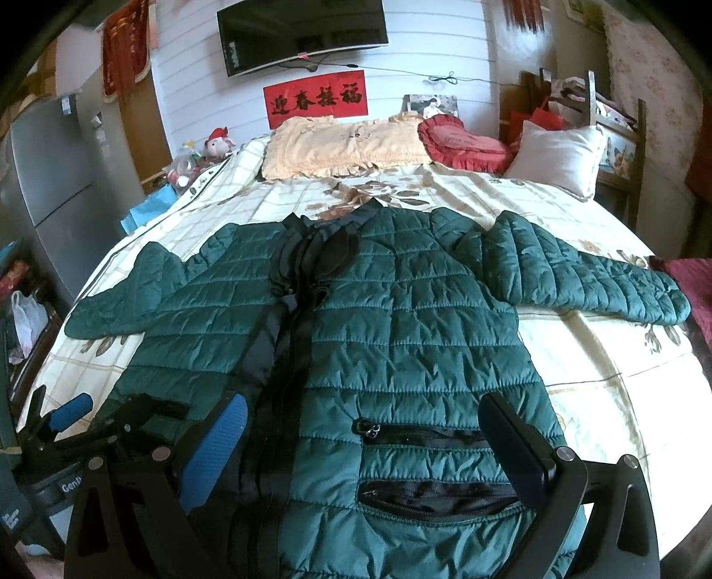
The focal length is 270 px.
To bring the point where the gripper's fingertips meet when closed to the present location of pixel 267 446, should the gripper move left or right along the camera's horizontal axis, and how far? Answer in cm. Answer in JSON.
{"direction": "left", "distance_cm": 6.7}

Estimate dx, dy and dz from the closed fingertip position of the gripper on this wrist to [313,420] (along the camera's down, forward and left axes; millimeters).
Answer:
(38, 57, 33)

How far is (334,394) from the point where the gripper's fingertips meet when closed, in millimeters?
78

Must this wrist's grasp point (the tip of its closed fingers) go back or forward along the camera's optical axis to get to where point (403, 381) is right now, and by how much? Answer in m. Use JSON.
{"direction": "forward", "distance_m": 0.075}

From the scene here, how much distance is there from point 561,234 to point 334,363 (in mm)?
487

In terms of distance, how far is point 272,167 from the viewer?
931 millimetres

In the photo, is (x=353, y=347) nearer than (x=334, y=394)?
No

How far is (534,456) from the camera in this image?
0.204ft

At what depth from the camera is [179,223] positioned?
672 millimetres

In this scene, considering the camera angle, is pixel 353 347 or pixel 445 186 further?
pixel 445 186

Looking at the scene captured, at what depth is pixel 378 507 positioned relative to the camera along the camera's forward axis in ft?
0.458

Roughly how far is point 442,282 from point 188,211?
83.9 cm

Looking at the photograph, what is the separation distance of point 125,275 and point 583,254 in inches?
37.34

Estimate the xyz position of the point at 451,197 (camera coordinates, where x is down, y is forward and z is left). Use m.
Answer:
(-0.247, 0.509, -0.192)

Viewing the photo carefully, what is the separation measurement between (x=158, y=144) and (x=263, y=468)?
5.880ft

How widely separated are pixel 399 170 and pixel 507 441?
3.236 ft

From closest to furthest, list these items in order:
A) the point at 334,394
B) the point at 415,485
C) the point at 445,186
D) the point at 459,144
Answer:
1. the point at 415,485
2. the point at 334,394
3. the point at 445,186
4. the point at 459,144

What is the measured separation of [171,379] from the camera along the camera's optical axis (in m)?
0.227

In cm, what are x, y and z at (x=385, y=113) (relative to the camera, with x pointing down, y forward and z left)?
(-95.3, 103.1, -12.5)

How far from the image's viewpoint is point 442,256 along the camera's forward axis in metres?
0.315

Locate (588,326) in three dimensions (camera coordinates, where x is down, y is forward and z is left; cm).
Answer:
(1.1, 23.2, -26.3)

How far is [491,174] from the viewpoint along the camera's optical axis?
823 mm

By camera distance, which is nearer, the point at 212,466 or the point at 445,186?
the point at 212,466

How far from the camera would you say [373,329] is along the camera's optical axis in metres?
0.250

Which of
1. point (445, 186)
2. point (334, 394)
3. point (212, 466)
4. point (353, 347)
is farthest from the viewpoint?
point (445, 186)

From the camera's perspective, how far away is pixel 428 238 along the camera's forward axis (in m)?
0.349

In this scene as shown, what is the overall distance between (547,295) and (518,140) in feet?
3.658
